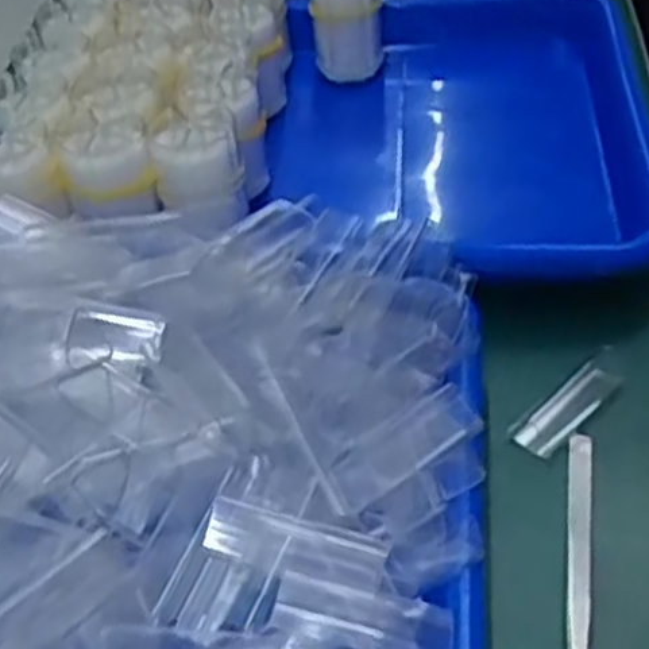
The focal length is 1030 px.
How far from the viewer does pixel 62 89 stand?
51.4 centimetres

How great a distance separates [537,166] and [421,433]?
28.7 cm

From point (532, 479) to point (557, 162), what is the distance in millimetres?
254

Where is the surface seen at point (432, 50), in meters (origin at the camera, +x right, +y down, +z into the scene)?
(0.067, -0.169, 0.642)

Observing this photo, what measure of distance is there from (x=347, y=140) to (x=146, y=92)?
169 millimetres

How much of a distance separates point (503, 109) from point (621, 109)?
0.097 m

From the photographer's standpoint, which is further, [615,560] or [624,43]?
[624,43]

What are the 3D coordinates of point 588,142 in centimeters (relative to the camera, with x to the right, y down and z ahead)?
(14.4, -9.9, 56.3)

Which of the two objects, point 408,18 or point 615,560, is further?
point 408,18

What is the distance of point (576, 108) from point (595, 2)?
84mm

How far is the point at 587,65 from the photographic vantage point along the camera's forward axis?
0.615 meters

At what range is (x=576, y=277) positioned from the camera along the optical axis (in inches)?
18.04

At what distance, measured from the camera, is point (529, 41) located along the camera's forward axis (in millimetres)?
644

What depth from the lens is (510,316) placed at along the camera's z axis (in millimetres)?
453

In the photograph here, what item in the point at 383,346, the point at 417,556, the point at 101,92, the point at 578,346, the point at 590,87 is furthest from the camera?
the point at 590,87

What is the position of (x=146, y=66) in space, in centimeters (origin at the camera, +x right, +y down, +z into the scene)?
(-8.7, -12.6, 51.3)

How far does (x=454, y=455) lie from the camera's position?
0.352 m

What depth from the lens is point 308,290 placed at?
397 mm

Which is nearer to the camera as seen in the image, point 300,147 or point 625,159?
point 625,159

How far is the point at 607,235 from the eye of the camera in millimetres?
518

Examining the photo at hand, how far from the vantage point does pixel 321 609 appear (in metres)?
0.316

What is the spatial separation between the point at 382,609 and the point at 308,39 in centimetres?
41.9

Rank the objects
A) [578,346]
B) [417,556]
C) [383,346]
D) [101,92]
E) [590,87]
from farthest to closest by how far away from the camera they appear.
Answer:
1. [590,87]
2. [101,92]
3. [578,346]
4. [383,346]
5. [417,556]
